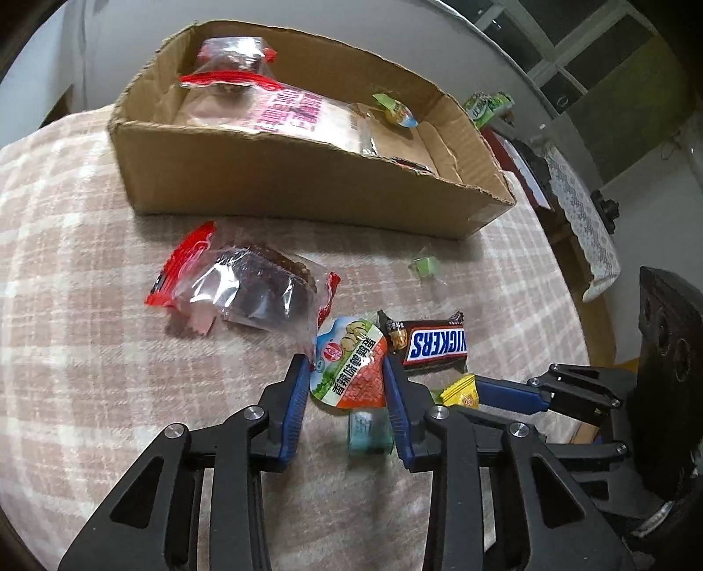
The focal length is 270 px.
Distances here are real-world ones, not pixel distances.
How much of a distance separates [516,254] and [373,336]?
242 millimetres

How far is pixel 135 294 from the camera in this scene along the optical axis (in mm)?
100

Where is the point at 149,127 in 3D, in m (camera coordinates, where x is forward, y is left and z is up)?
(0.064, 0.071, 0.060)

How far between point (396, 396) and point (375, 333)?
4.0cm

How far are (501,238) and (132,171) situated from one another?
1.047 ft

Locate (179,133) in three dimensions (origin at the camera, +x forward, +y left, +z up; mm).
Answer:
(71, 60, 57)

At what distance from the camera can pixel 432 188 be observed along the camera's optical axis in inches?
5.21

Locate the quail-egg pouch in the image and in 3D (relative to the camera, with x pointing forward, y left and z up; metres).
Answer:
(349, 365), at (0.116, -0.002, -0.032)

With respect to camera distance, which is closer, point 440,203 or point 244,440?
point 244,440

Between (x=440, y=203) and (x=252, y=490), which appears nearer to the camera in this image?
(x=252, y=490)

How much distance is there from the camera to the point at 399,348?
0.132 metres

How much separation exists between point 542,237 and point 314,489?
0.432m

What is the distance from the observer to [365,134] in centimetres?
15.9

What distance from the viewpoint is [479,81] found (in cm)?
56.1

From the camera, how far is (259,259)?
11.0cm

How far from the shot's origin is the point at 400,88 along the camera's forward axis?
0.214 m

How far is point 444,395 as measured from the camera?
0.447ft

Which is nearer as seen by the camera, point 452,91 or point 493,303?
point 493,303
